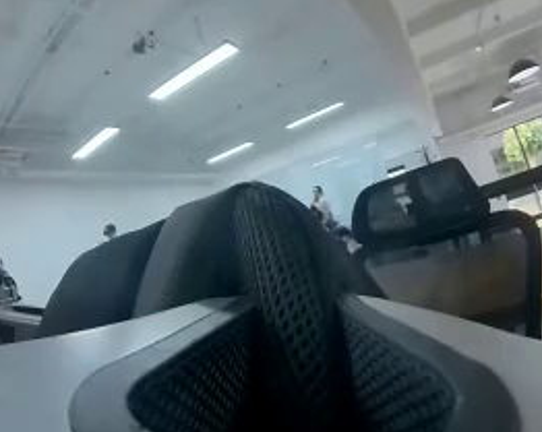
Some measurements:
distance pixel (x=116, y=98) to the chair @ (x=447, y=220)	16.6 ft
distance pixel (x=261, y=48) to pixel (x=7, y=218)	16.0 ft
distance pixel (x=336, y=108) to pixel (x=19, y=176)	19.0 ft
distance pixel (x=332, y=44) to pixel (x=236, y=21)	5.8 ft
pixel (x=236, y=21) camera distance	11.1 ft
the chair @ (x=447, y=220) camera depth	2.3 ft
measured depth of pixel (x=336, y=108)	18.9 ft
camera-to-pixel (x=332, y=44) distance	14.4 ft
